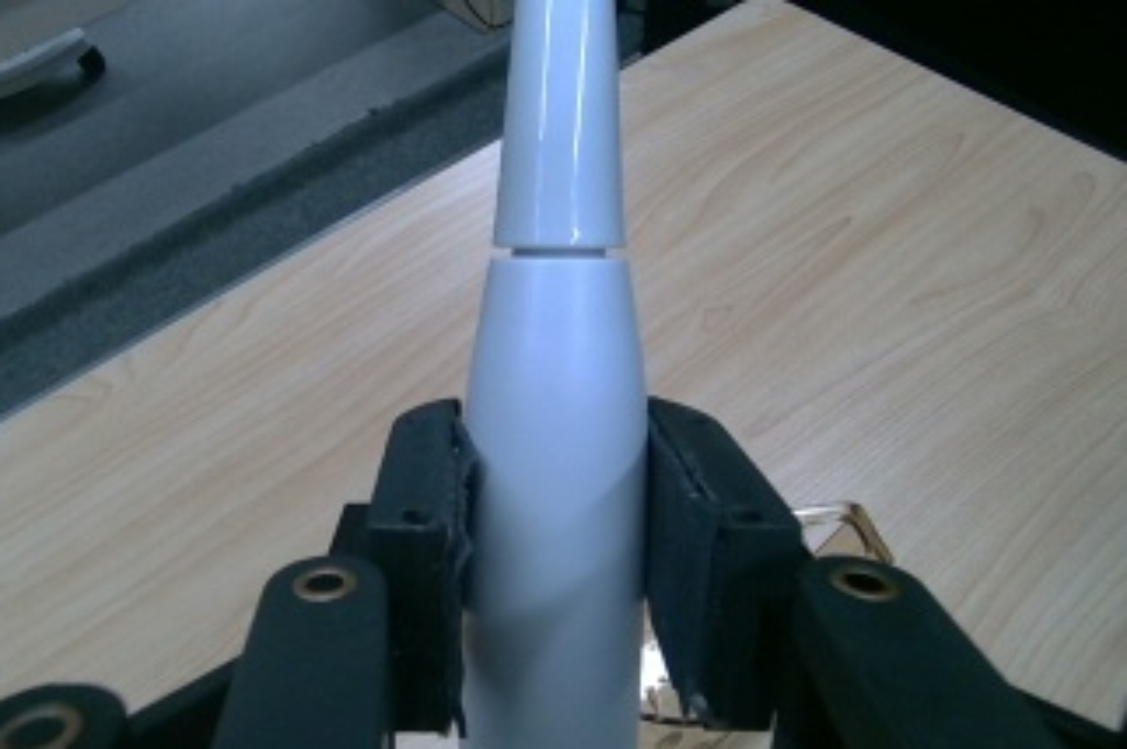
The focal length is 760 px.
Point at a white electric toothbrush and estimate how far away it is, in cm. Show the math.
Location: (558, 390)
Edge pixels: (466, 418), (645, 422)
Size in pixels = √((645 - 466)² + (422 - 418)²) = 179 px
Actual size ≈ 2.2 cm
Depth = focal length · actual size / size in pixels = 760 · 2.2 / 179 = 9.3 cm
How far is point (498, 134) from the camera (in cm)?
139.3
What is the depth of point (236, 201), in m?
1.36
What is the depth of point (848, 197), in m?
0.41
